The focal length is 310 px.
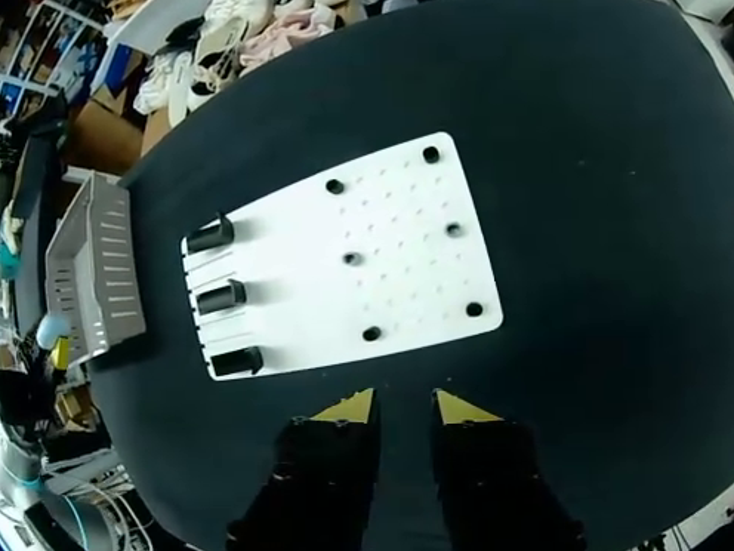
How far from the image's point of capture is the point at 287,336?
269mm

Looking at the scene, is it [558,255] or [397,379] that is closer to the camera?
[558,255]

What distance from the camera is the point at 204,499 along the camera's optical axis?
350 millimetres

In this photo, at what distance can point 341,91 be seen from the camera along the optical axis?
0.845 feet

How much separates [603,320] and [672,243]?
10.1cm

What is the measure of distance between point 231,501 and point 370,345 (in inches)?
13.50

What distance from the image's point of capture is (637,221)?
0.598 ft

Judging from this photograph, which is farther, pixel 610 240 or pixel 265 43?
pixel 265 43

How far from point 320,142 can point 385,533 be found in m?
0.412

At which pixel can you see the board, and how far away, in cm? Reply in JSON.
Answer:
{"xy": [355, 258], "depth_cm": 24.5}

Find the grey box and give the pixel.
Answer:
(98,265)

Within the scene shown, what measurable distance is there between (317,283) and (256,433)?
0.190 m

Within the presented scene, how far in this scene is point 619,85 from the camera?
0.176 meters

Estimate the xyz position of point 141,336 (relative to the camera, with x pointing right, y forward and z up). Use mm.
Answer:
(-331, 361, -87)

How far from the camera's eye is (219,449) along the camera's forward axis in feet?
1.056

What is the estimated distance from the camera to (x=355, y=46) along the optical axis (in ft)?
0.830

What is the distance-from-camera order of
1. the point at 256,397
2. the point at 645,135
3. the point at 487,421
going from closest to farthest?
the point at 487,421
the point at 645,135
the point at 256,397

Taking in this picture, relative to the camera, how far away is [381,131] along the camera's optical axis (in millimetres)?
246

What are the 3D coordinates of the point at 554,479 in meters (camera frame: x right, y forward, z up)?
(0.169, 0.208, -0.195)
